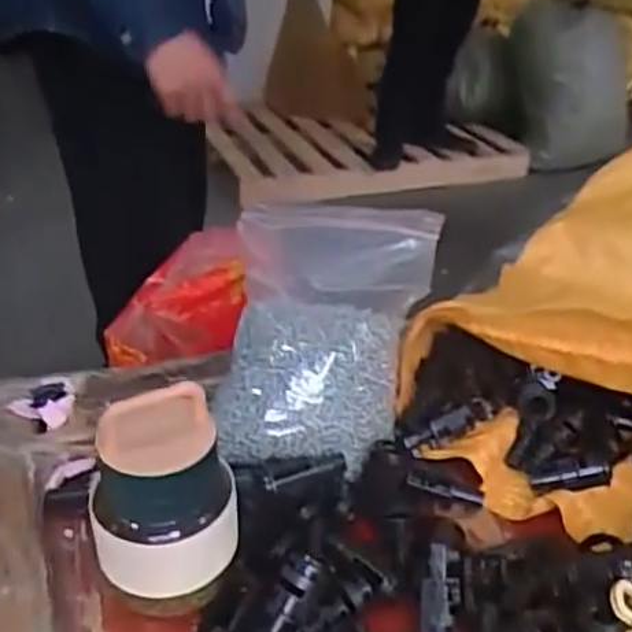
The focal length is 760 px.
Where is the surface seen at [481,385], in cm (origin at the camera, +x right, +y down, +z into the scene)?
(11.9, 5.0, 54.7)

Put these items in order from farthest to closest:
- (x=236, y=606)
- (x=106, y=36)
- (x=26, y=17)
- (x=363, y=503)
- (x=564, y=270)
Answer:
(x=26, y=17), (x=106, y=36), (x=564, y=270), (x=363, y=503), (x=236, y=606)

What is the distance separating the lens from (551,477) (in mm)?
513

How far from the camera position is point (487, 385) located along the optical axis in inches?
21.68

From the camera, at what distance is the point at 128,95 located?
105.3 centimetres

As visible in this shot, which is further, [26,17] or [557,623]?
[26,17]

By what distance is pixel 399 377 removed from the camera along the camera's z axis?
527 mm

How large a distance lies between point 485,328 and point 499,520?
0.128 m

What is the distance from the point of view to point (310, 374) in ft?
1.608

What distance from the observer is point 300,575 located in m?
0.401

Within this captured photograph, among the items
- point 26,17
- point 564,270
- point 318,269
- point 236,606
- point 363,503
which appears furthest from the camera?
point 26,17

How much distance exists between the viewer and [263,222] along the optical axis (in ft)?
1.712

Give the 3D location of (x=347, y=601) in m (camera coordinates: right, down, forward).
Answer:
(0.017, 0.155, 0.412)

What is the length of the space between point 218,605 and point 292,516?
0.227 feet

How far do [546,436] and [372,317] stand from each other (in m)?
0.148

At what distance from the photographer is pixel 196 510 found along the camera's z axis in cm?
39.8

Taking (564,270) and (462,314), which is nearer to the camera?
(462,314)

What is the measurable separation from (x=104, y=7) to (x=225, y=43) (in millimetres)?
422

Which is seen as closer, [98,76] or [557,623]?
[557,623]

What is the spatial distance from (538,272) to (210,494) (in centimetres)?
33.7

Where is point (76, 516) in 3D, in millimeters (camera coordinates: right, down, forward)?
(-151, 126, 479)

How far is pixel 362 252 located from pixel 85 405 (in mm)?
227

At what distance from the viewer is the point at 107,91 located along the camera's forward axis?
1059 millimetres
